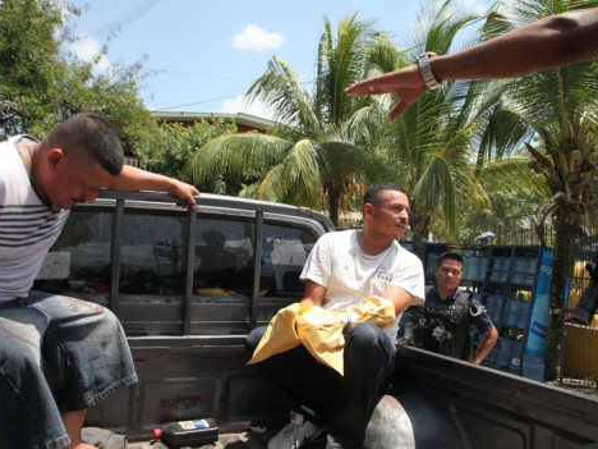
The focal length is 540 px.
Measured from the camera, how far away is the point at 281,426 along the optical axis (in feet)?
9.91

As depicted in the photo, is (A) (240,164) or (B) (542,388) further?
(A) (240,164)

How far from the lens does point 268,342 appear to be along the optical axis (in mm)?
2587

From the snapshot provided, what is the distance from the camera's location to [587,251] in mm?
7356

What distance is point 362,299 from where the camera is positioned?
299cm

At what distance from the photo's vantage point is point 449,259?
4.61m

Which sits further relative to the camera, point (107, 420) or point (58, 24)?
point (58, 24)

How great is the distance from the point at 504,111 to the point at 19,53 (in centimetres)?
959

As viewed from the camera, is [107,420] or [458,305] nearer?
[107,420]

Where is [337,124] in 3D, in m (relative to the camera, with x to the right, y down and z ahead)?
(0.90, -2.30, 12.35)

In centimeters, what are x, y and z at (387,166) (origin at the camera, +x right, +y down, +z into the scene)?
(176, -114, 1061)

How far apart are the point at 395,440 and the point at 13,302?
1.74m

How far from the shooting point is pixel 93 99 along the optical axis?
13927mm

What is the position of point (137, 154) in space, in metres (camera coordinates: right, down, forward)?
(-5.81, -2.53, 19.41)

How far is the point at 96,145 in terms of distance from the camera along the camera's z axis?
207 cm

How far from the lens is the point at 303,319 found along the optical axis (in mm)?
2461

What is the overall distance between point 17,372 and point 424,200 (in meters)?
7.51

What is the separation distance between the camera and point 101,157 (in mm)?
2083

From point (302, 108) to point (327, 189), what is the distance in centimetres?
201

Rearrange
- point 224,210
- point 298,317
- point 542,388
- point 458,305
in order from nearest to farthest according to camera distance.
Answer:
point 542,388 < point 298,317 < point 224,210 < point 458,305

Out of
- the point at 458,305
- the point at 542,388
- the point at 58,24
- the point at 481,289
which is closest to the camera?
the point at 542,388

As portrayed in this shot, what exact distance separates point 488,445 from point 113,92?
1494 centimetres

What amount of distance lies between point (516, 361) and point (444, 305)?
151 inches
